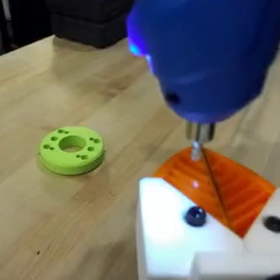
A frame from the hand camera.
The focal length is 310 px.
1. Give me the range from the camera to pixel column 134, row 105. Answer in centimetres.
Its depth is about 56.1 centimetres.
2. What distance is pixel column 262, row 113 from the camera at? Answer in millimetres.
572 millimetres from the camera.
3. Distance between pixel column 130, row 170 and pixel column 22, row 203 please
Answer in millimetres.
Best guess: 146 millimetres.
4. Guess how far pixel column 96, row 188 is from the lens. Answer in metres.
About 0.389 metres from the camera.
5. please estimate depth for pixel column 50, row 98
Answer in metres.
I'd say 0.560 metres.
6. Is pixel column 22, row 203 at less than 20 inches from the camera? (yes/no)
Yes.
